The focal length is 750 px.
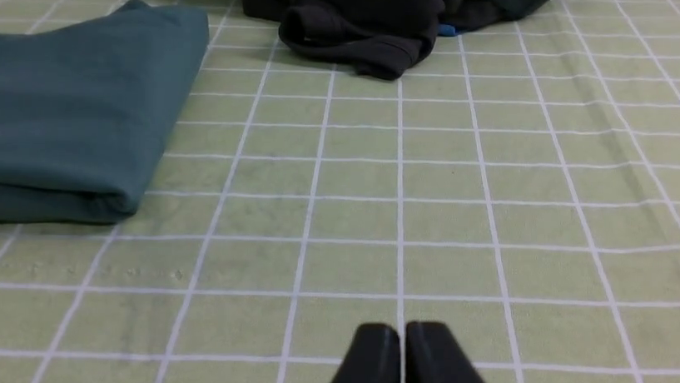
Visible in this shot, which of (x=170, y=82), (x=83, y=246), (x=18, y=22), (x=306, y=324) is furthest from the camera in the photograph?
(x=18, y=22)

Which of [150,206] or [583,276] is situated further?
[150,206]

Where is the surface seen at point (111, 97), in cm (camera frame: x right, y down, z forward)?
(-13.2, -5.4, 44.5)

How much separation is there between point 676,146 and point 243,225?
27.0 cm

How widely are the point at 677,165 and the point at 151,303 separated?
30.9cm

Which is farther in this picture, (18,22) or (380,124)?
(18,22)

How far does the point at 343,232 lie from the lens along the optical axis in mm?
395

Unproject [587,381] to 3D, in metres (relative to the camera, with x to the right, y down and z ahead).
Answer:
(0.103, 0.079, 0.310)

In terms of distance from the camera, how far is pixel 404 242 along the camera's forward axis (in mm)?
387

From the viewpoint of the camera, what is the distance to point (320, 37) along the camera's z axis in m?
0.555

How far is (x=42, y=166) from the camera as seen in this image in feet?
1.276

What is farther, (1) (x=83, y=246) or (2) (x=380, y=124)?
(2) (x=380, y=124)

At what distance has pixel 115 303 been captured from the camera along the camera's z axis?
0.355 meters

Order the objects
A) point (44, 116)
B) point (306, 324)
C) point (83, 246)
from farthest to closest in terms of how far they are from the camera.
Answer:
1. point (44, 116)
2. point (83, 246)
3. point (306, 324)

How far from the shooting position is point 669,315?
13.39 inches

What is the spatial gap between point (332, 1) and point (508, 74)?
147 mm

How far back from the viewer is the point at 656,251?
1.235 feet

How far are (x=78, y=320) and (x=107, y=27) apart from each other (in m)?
0.237

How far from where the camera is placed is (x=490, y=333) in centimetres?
33.3

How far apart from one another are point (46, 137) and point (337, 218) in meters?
0.161

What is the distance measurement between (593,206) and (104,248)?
10.21 inches

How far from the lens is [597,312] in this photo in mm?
342

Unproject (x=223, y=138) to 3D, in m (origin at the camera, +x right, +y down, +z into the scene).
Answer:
(-0.073, -0.033, 0.477)
